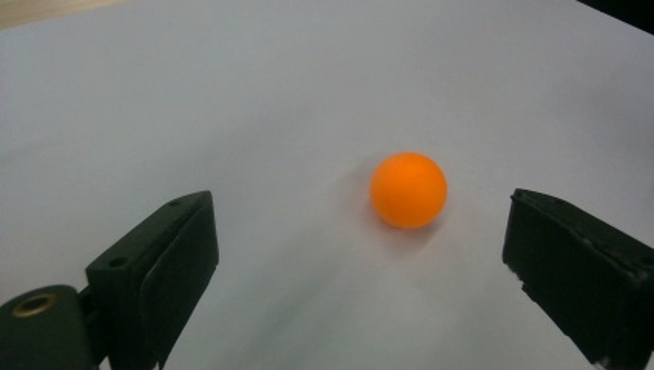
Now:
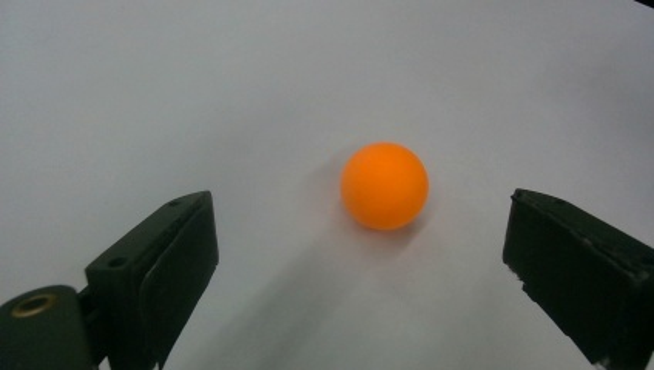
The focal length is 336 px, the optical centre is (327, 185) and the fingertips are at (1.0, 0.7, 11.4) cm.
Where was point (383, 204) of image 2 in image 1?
[408, 205]
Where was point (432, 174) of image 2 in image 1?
[450, 181]
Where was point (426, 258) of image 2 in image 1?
[443, 254]
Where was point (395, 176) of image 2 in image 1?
[418, 181]
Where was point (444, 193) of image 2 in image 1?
[461, 197]
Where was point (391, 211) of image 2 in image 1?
[415, 212]
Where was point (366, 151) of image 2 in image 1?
[393, 160]
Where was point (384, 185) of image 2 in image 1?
[410, 189]
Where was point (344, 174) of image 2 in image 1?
[373, 179]
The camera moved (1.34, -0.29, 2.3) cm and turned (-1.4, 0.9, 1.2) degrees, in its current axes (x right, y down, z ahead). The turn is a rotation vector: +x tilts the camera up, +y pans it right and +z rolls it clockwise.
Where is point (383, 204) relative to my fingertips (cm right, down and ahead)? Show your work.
Match in image 1: (408, 205)
Lens distortion: small
With the camera's turn undone = (408, 205) rotated by (1.4, -0.9, -1.2) degrees = (403, 195)
Disparity in x = 403 - 383 = 20 px
Pixels from centre = 403 - 327 = 76 px
Depth = (focal length * move right - pixels from centre * move ahead) / disparity = (336 * 1.34 - 76 * 2.3) / 20 = (450.24 - 174.8) / 20 = 275.44 / 20 = 13.8 cm
Right of the camera = (x - centre x) * depth / focal length = (383 - 327) * 13.8 / 336 = 2.3 cm
Down from the camera = (y - centre y) * depth / focal length = (204 - 185) * 13.8 / 336 = 0.8 cm
Offset = (right, down, depth) - fingertips = (2.3, 0.8, 13.8) - (1.0, 0.7, 11.4) = (1.3, 0.1, 2.4) cm
If I closed now, would that point be between the fingertips? no
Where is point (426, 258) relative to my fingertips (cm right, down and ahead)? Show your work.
Match in image 1: (443, 254)
Lens distortion: small
With the camera's turn undone = (443, 254) rotated by (1.4, -0.9, -1.2) degrees = (438, 243)
Disparity in y = 243 - 258 = -15 px
Pixels from centre = 243 - 185 = 58 px
Depth = (focal length * move down - pixels from centre * move ahead) / disparity = (336 * (-0.29) - 58 * 2.3) / (-15) = (-97.44 - 133.4) / (-15) = -230.84 / (-15) = 15.4 cm
Right of the camera = (x - centre x) * depth / focal length = (426 - 327) * 15.4 / 336 = 4.5 cm
Down from the camera = (y - centre y) * depth / focal length = (258 - 185) * 15.4 / 336 = 3.3 cm
Offset = (right, down, depth) - fingertips = (4.5, 3.3, 15.4) - (1.0, 0.7, 11.4) = (3.5, 2.6, 4.0) cm
If I closed now, would that point be between the fingertips? no
